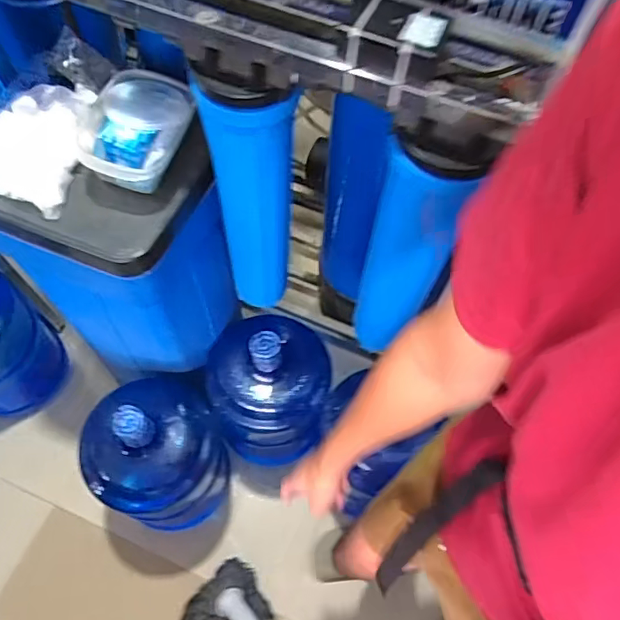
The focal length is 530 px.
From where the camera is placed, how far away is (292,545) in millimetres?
1219

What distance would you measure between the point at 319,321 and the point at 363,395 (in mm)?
934

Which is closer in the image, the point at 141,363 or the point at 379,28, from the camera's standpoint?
the point at 379,28

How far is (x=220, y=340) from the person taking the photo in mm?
1089

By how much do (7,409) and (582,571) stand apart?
4.226 ft

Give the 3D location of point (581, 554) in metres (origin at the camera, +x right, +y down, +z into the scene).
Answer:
(0.175, 0.158, 0.345)

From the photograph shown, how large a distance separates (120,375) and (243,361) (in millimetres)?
324

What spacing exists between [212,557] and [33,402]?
569 millimetres

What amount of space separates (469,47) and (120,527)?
46.41 inches

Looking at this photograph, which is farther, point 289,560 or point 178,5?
point 289,560

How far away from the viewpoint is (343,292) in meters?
1.235

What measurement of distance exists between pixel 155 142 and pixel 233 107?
0.153 m

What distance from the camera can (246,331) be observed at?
1.076 m

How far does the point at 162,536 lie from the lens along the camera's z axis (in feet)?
4.011

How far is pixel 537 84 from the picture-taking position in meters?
0.504

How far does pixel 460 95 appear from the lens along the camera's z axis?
1.622ft

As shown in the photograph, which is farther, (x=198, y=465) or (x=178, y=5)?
(x=198, y=465)

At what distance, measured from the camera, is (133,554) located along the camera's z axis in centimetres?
119.3

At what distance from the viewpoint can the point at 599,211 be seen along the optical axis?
0.810ft

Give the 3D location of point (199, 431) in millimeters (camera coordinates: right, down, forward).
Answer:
(-218, 240, 1054)

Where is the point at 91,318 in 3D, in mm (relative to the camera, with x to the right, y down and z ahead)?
(-367, 15, 898)

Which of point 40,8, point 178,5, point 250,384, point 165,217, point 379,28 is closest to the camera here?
point 379,28

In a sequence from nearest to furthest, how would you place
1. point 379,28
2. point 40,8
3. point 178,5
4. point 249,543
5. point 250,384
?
point 379,28 < point 178,5 < point 40,8 < point 250,384 < point 249,543
